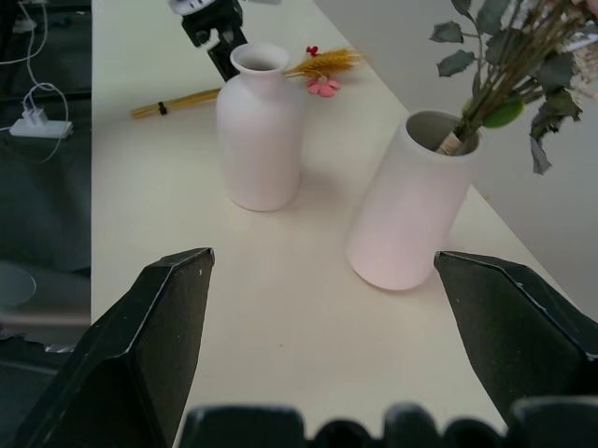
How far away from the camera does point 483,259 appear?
83 mm

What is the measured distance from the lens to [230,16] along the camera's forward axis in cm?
35.1

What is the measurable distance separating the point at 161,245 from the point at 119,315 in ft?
0.908

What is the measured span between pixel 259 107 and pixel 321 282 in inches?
6.02

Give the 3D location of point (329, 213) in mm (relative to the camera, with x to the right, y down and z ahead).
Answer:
(35, -11, 370)

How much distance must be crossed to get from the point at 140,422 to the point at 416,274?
0.897 feet

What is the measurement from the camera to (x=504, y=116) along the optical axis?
21.5 centimetres

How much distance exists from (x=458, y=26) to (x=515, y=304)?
0.229 metres

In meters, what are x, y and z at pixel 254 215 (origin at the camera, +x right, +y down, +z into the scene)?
(-0.039, -0.009, 0.360)

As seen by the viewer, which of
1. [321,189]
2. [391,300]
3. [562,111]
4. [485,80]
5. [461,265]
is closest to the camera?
[461,265]

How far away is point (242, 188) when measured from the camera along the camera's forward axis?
342mm

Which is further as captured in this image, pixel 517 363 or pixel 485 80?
pixel 485 80

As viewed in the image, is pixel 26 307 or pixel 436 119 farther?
pixel 26 307

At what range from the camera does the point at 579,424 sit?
0.153 feet

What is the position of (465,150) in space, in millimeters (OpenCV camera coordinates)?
(115, -49, 245)

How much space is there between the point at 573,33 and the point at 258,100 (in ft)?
0.628

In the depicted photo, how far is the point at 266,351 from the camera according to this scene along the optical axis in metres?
0.275

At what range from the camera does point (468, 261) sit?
87 mm

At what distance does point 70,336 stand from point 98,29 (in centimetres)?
46.2

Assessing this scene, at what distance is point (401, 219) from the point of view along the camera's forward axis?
10.42 inches

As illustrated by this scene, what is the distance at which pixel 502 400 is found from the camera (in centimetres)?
7.5

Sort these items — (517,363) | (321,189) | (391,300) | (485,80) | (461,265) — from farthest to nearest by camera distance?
1. (321,189)
2. (391,300)
3. (485,80)
4. (461,265)
5. (517,363)

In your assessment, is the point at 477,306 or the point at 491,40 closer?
the point at 477,306
